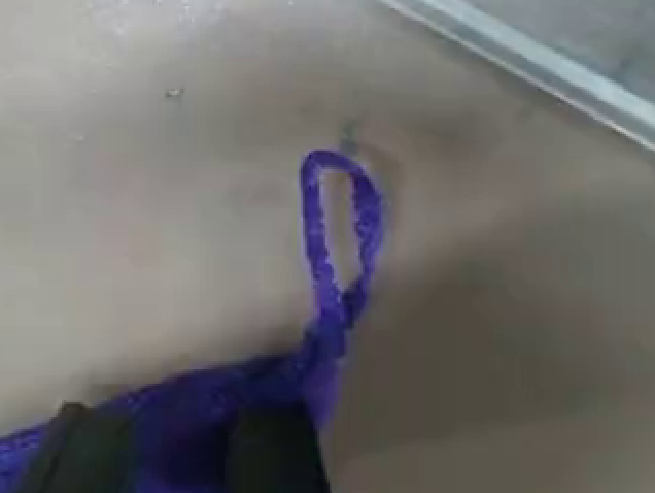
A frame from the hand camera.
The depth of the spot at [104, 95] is 16.5 centimeters.
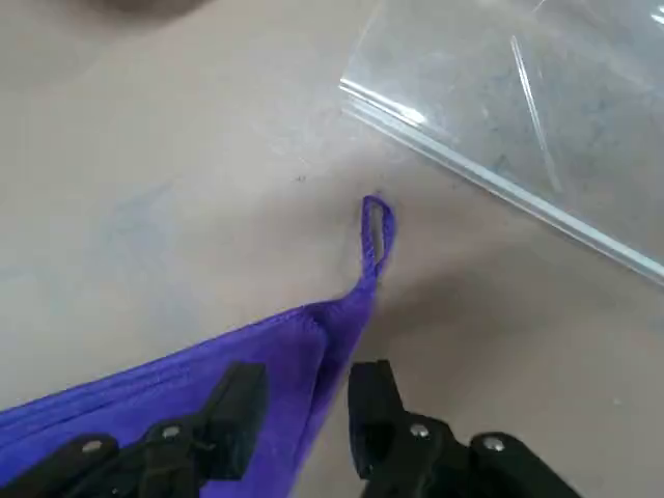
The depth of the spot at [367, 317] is 20.4 centimeters.
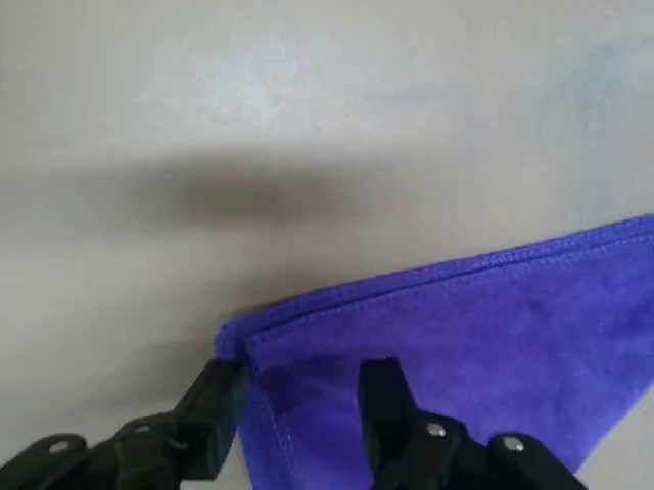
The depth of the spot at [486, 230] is 17.9 centimeters.
